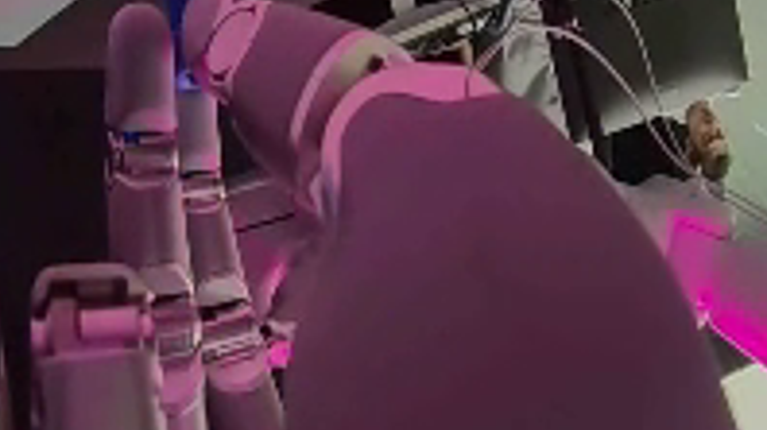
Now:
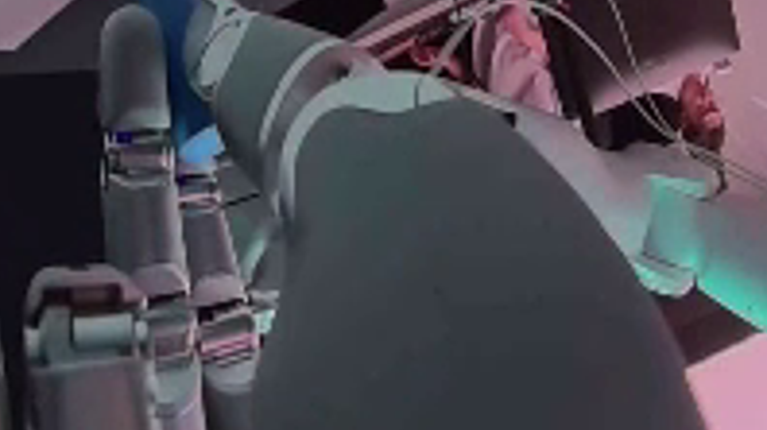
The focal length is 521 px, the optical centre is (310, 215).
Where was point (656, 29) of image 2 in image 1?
[665, 54]
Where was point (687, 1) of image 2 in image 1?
[697, 28]
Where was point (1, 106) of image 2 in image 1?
[0, 103]
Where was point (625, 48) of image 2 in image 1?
[644, 69]
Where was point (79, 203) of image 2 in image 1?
[78, 206]
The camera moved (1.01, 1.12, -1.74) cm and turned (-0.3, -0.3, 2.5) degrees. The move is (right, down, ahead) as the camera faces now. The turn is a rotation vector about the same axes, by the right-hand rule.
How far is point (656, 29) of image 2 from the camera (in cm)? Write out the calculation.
Match in image 1: (665, 54)
Lens distortion: too large to triangulate
Estimated depth ≈ 125.8 cm
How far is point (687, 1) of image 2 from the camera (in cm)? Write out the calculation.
Match in image 1: (697, 28)
Lens distortion: too large to triangulate
Estimated depth ≈ 121.7 cm
